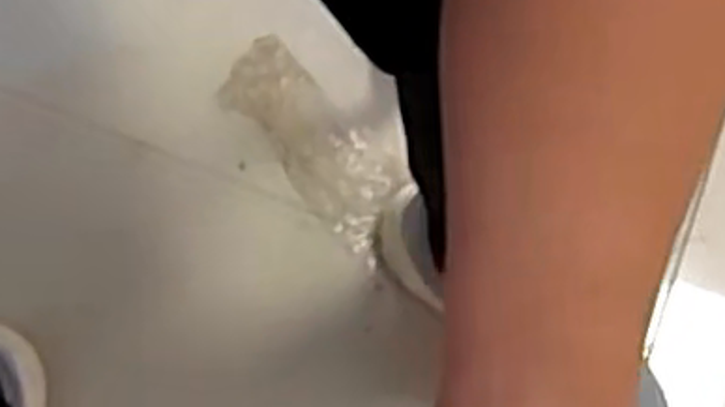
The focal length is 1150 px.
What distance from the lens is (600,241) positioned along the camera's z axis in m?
0.36

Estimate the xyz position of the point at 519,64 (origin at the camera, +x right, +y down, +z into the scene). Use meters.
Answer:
(0.050, -0.044, 0.368)

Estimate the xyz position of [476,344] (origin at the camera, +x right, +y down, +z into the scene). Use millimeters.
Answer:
(38, 47, 388)

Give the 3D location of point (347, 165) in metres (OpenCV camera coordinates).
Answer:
(-0.012, -0.031, 0.943)

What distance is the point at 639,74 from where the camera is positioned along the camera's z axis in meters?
0.35

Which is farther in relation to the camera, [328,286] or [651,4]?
[328,286]

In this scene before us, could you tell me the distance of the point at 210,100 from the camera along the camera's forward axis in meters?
0.96

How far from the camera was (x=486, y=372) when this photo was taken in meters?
0.39

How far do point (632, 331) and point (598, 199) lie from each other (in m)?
0.05

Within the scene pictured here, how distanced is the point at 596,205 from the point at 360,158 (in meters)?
0.59

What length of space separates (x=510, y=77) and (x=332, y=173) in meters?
0.58

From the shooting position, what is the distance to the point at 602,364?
1.231ft

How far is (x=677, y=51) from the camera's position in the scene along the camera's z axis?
1.164 feet

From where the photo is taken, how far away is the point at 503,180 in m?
0.37

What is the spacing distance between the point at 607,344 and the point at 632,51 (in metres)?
0.09

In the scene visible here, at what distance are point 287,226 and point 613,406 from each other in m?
0.58

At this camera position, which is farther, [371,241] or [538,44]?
[371,241]

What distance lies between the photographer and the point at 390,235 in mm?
907

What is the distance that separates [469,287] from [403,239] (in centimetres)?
50.0

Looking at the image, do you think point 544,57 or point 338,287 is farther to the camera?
point 338,287

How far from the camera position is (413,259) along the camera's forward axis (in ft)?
2.88
